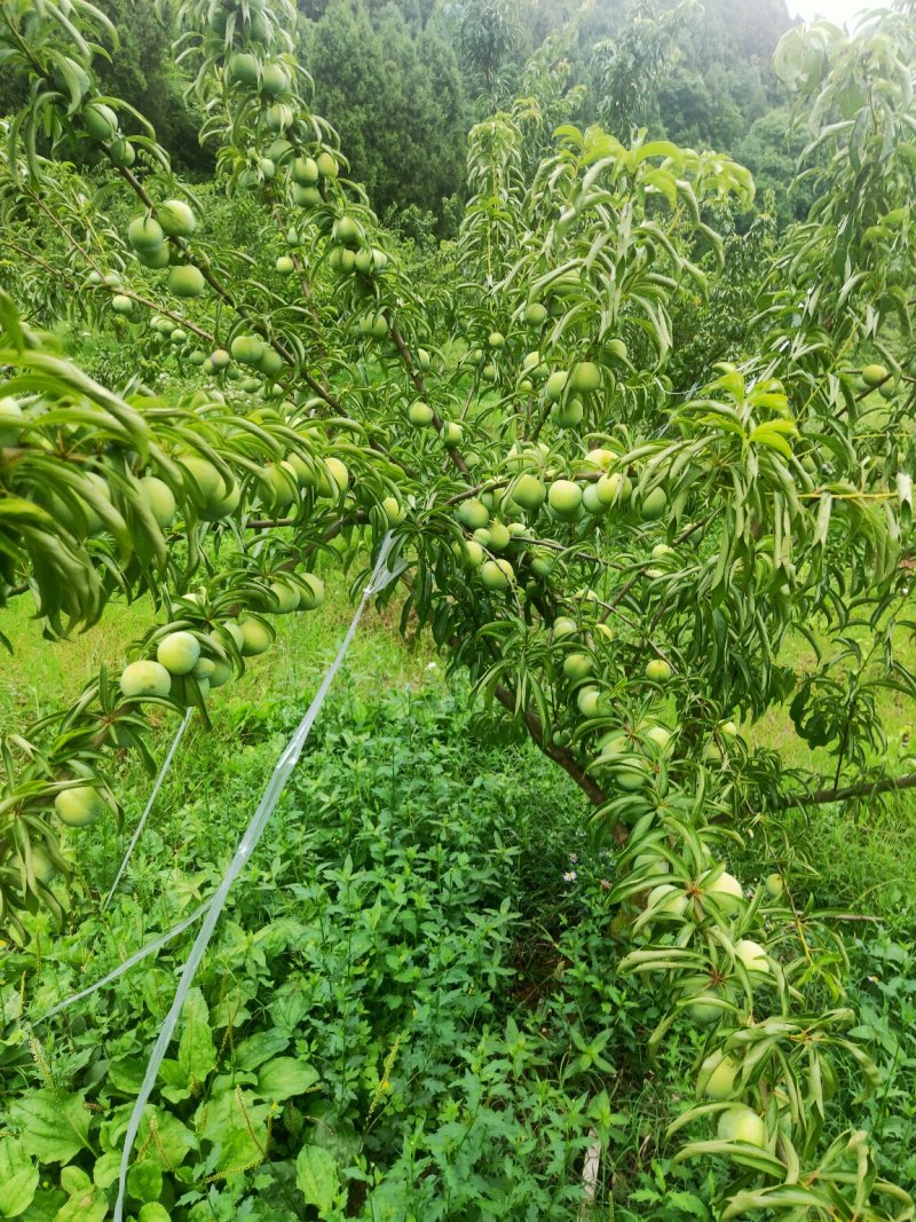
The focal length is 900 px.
A string stretched from pixel (241, 12) to the white plastic ribbon at pixel (148, 804) would measure 116 centimetres.
The straight-line distance between pixel (20, 970) and the tree branch at pixel (553, 749) is 105 centimetres.
By my estimate, the white plastic ribbon at pixel (148, 804) is 149 centimetres from the camera.
The tree branch at pixel (553, 749) is at a depth of 136 centimetres.
